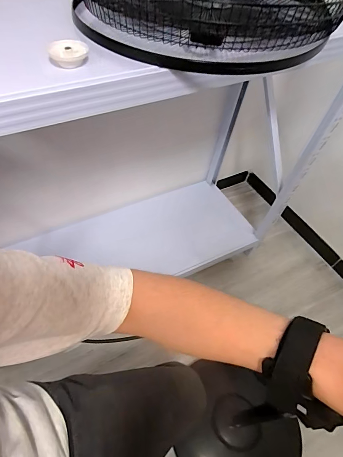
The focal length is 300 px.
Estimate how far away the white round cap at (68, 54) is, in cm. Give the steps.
Edge pixels: (48, 54), (88, 54)
Actual span ≈ 6.1 cm
Span in the image = 88 − 48 = 40 px
Distance from the camera = focal length × actual span ÷ span in the image = 300 × 6.1 ÷ 40 = 45.8 cm
